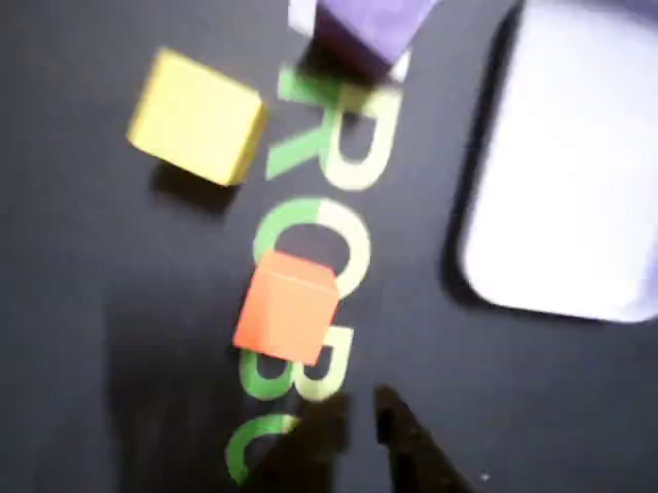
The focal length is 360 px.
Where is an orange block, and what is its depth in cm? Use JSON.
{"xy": [291, 302], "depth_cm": 10.2}
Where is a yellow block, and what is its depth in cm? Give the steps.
Position in the image: (199, 120)
Endpoints: (178, 165), (219, 73)
Size in pixels = √((219 - 178)² + (165 - 73)²) = 101 px
Actual size ≈ 2.4 cm
Depth = focal length · actual size / size in pixels = 360 · 2.4 / 101 = 8.6 cm
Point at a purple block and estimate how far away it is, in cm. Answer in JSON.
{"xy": [366, 33], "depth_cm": 8.3}
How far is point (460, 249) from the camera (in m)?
0.12
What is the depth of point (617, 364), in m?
0.14
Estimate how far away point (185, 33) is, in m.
0.10
